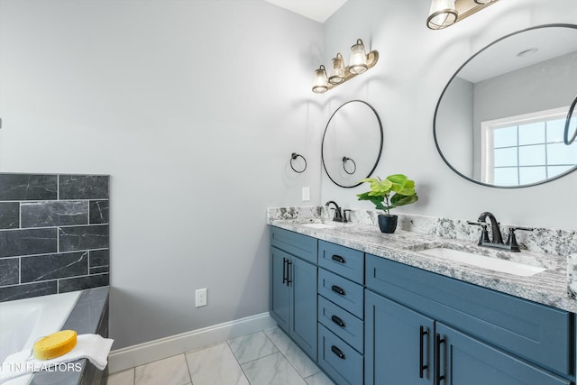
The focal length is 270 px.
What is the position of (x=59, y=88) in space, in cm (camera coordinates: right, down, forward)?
(-137, -62, 162)

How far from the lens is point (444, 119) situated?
1.55 metres

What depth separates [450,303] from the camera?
0.97 metres

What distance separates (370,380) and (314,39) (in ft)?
8.67

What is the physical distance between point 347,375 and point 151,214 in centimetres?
157

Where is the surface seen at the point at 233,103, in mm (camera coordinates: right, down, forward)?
(-441, -710, 2143)

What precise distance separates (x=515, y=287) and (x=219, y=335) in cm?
196

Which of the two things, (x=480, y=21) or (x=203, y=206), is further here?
(x=203, y=206)

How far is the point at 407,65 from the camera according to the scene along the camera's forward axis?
1.76 metres

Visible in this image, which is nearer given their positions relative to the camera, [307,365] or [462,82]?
[462,82]

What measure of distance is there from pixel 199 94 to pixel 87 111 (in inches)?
28.1

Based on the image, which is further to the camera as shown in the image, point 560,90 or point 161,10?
point 161,10

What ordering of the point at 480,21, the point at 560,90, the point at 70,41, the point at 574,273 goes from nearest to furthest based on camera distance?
1. the point at 574,273
2. the point at 560,90
3. the point at 480,21
4. the point at 70,41

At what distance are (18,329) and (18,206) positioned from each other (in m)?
0.65

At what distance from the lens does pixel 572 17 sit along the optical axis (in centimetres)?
110

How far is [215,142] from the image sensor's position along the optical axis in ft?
6.81

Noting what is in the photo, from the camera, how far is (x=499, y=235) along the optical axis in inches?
49.8

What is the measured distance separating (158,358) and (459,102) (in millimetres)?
2516

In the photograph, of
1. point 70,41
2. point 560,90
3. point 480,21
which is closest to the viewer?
point 560,90

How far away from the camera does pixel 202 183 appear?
2.03m

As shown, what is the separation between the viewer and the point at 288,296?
2.02m

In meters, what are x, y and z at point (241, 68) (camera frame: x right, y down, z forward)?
(-0.38, -1.00, 2.17)

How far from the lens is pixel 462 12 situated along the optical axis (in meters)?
1.43
